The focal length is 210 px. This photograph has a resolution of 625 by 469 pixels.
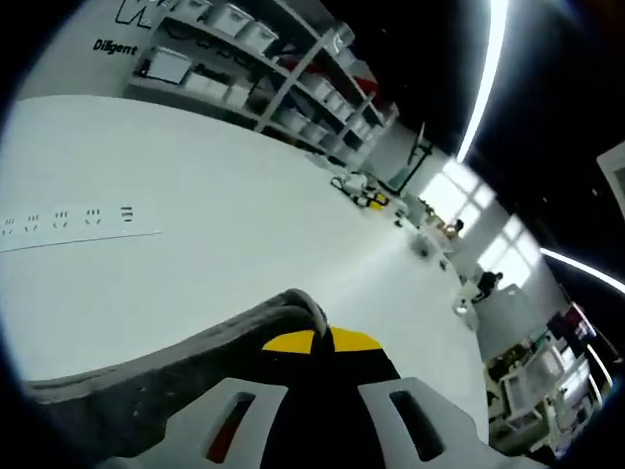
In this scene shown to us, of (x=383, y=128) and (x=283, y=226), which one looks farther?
(x=383, y=128)

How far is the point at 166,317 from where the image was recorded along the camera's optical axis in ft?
0.40

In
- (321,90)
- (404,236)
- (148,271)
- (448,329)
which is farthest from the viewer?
(321,90)

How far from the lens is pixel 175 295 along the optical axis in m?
0.14

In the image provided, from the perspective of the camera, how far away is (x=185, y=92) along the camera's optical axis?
125.9 centimetres

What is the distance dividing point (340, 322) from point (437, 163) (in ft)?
19.10

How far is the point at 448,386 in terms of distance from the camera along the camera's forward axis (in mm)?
220

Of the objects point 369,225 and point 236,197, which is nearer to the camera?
point 236,197

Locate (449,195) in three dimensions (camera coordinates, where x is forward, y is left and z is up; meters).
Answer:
(4.553, -3.489, 1.004)

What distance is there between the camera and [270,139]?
910 millimetres

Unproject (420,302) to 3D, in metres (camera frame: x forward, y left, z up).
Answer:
(0.420, -0.244, -0.154)

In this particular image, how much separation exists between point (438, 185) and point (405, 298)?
5440 millimetres

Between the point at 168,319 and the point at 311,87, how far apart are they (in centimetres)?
274.6

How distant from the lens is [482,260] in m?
4.11

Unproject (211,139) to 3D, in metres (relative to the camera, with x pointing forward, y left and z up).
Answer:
(0.472, 0.266, 0.248)

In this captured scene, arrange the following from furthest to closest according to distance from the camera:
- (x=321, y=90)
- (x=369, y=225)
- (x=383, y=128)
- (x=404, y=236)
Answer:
(x=383, y=128), (x=321, y=90), (x=404, y=236), (x=369, y=225)

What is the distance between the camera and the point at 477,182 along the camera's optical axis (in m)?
4.14

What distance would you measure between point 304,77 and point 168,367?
2.94m

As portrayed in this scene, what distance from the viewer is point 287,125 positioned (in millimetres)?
2461

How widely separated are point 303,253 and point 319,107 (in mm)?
3406

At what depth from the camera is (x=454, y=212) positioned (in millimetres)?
4507

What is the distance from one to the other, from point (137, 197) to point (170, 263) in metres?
0.11
